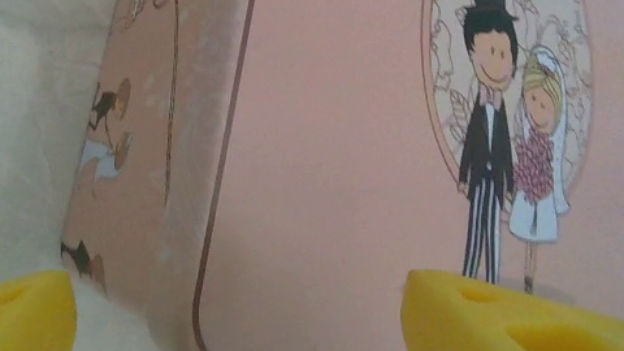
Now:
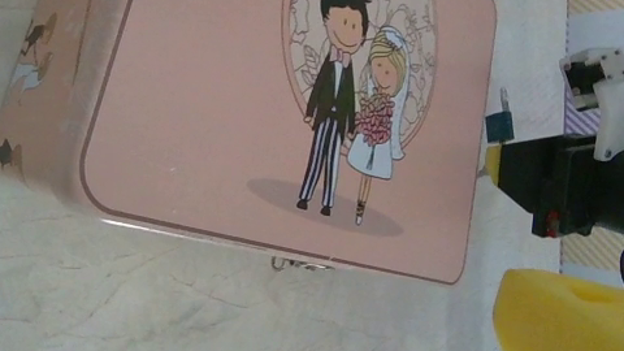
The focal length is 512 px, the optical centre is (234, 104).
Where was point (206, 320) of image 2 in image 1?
out of view
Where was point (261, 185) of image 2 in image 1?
hidden
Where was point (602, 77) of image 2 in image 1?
out of view
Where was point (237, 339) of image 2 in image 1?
out of view
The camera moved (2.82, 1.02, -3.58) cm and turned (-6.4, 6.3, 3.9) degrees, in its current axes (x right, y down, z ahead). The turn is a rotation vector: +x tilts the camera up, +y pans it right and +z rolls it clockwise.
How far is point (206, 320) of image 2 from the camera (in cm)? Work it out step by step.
Match in image 1: out of view, so can't triangulate
Depth by eye ≈ 27.3 cm
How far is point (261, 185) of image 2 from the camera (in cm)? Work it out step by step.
Match in image 1: hidden, so can't triangulate
Depth by eye ≈ 18.3 cm
